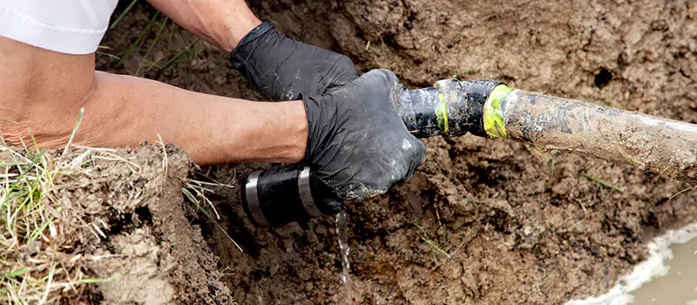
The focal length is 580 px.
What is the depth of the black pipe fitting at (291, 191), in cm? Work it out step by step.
Edge pixels: (242, 205), (329, 188)
True span ≈ 30.0 cm
Span in pixels = √((329 - 242)² + (205 - 188)²) = 89 px
Distance from the camera = focal length · true span / span in pixels = 580 · 30.0 / 89 = 195.5 cm
